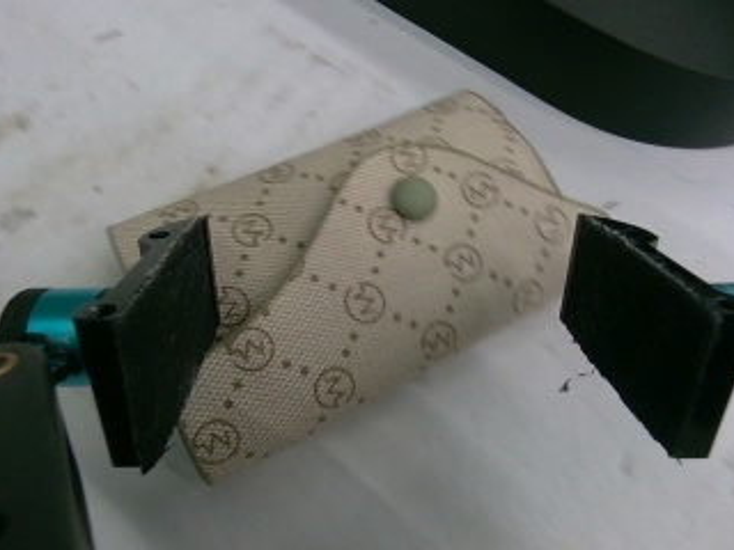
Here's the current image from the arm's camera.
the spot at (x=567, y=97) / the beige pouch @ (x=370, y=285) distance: 10.9 cm
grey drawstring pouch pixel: Grey drawstring pouch not visible
